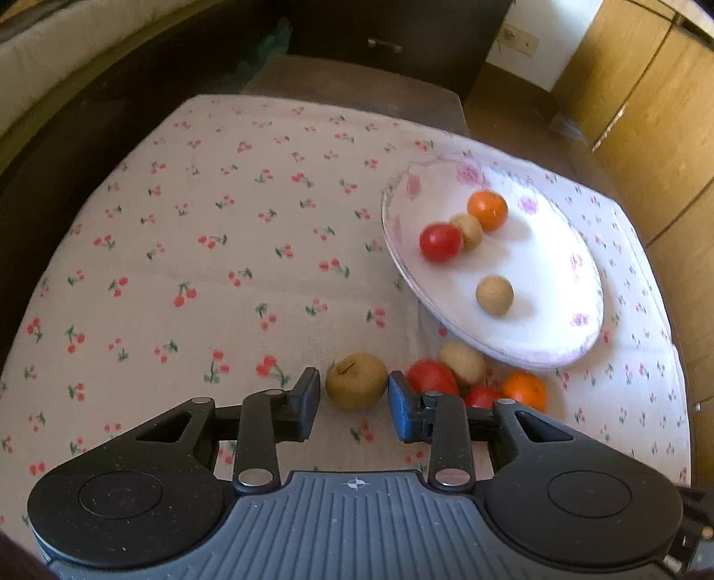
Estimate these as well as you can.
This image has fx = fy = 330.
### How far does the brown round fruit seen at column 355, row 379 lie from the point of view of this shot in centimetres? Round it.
About 15 cm.

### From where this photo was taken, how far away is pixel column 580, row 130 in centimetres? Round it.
About 84 cm.

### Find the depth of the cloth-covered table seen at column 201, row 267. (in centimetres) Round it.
About 19 cm.

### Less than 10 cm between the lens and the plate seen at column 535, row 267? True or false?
False.

